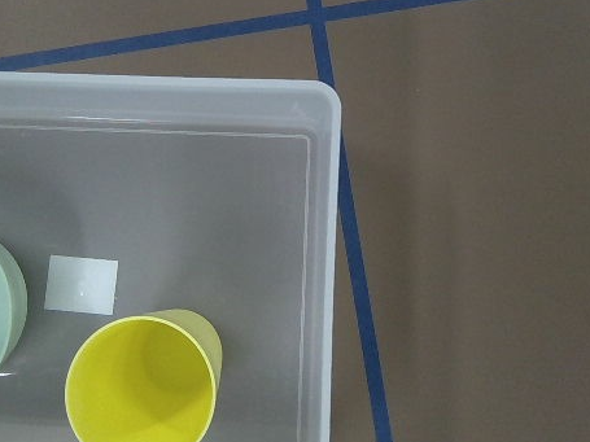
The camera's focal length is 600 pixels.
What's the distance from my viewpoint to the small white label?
39.6 cm
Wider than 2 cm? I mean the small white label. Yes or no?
yes
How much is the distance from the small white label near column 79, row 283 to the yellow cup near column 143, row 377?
7.5 cm
